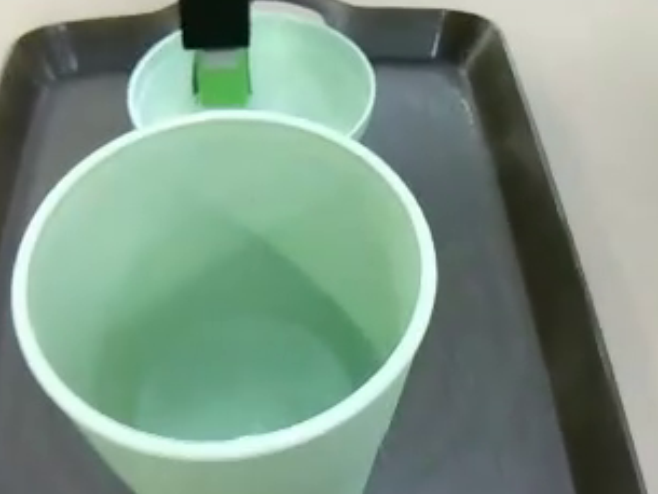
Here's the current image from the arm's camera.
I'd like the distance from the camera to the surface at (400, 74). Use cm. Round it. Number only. 45
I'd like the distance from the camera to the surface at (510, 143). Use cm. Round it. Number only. 40
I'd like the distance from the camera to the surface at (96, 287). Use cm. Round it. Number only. 19
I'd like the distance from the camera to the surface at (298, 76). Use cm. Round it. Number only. 39
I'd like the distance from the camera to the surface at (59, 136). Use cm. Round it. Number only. 41
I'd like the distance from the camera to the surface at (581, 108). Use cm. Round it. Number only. 44
